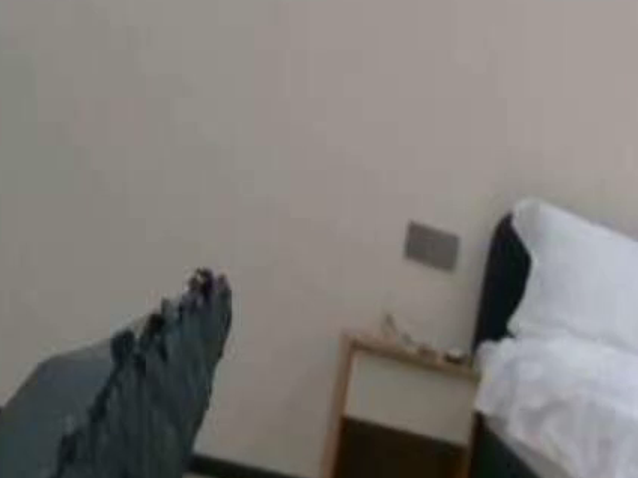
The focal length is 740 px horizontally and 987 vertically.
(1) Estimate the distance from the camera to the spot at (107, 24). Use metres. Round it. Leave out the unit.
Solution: 2.4
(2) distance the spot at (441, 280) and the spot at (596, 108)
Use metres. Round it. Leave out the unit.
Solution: 0.7
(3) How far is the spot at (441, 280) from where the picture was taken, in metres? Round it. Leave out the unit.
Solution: 2.4
